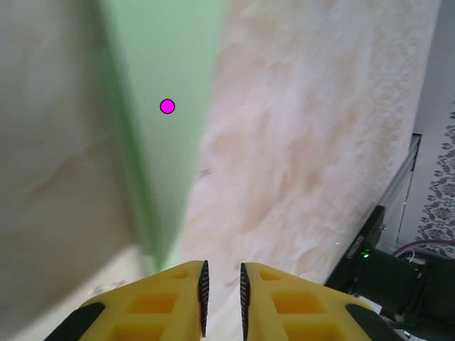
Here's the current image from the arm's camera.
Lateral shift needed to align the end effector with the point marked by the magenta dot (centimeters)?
2.0 centimetres to the left.
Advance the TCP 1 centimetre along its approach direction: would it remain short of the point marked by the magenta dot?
Yes.
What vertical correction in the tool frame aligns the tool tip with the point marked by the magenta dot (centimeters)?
5.0 centimetres up.
